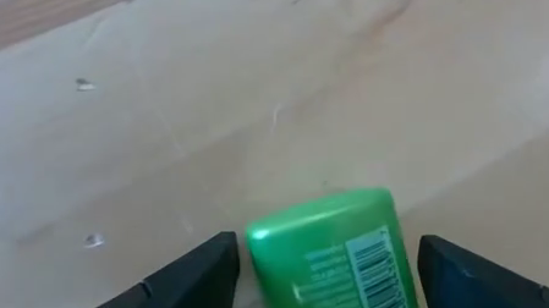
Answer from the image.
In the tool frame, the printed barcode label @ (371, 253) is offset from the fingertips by 0.7cm right, 1.3cm up and 2.1cm back.
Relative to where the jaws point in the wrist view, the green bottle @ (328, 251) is 1.5cm up.
